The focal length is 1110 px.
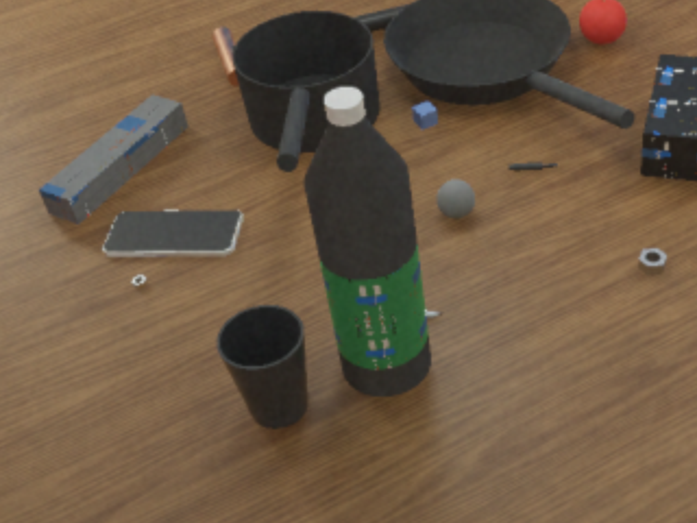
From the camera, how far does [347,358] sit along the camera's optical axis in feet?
3.419

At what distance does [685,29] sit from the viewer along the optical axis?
4.767 feet

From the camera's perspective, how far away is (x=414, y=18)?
58.90 inches

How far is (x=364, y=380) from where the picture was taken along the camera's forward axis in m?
1.048

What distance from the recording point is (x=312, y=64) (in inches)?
57.51

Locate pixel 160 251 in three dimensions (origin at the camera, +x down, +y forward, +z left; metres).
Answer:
(-0.010, 1.245, 0.205)

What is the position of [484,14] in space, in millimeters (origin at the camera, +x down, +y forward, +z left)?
(-337, 1515, -186)

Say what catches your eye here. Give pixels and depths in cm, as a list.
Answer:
- bottle (369,251): 93.2 cm
- pot (301,62): 145.7 cm
- phone (173,234): 126.3 cm
- box (687,118): 121.3 cm

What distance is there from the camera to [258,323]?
1039 mm

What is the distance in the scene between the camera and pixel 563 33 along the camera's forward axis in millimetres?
1417

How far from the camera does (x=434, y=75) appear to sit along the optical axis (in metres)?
1.438
